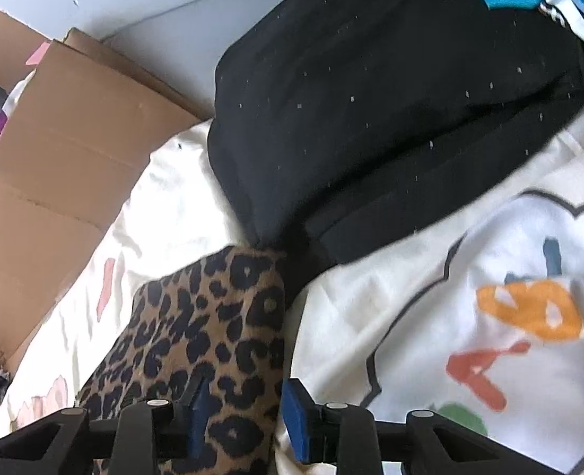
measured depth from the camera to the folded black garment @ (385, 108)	19.5 centimeters
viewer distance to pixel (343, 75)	23.4 centimeters
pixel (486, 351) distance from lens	14.1 centimeters
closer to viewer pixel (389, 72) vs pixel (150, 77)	Pixel (389, 72)
